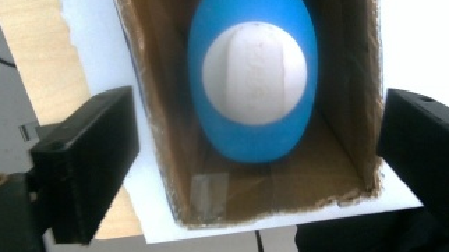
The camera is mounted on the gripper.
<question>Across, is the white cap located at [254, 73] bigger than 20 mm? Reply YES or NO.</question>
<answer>YES</answer>
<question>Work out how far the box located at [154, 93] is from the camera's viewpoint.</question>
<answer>13.0 cm</answer>
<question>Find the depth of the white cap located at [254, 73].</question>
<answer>8.8 cm</answer>
